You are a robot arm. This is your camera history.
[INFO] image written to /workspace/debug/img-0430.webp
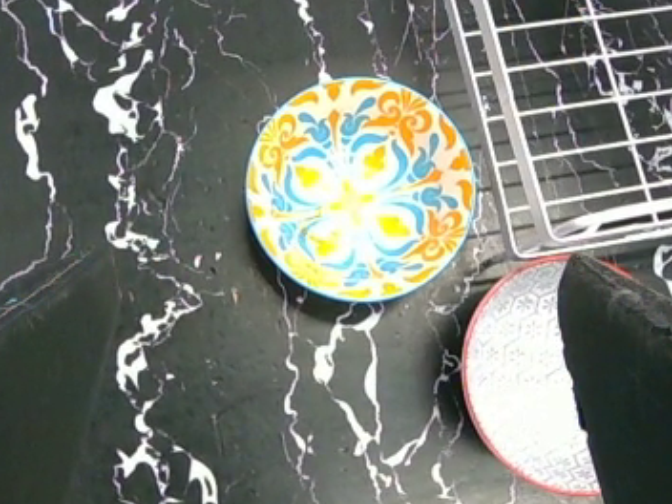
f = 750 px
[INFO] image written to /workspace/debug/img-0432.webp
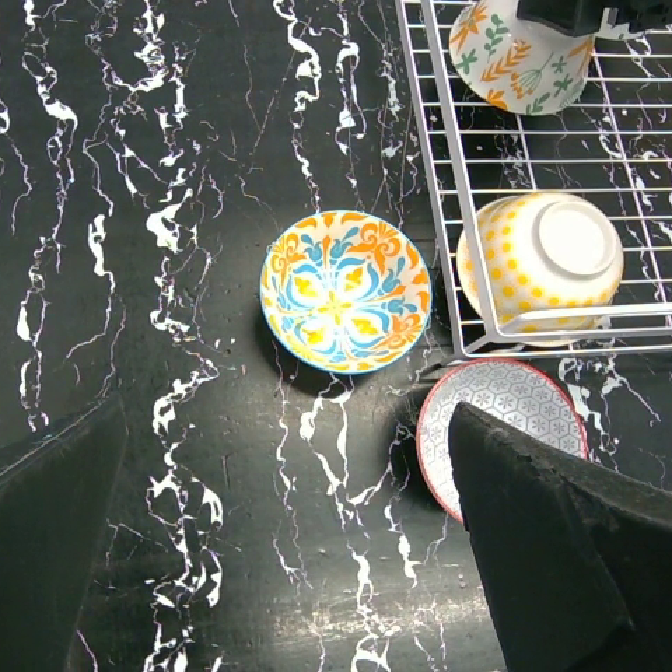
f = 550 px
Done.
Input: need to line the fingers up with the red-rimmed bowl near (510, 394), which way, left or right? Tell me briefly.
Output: Going by the photo, right.
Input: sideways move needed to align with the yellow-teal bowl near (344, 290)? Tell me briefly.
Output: 4.2 centimetres to the right.
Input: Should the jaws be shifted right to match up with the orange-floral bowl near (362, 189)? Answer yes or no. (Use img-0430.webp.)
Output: yes
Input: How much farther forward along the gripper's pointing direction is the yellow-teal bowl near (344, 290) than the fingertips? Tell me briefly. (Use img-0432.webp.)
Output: Approx. 22.5 centimetres.
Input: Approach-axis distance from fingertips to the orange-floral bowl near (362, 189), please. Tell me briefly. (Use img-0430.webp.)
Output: 19.1 centimetres ahead.
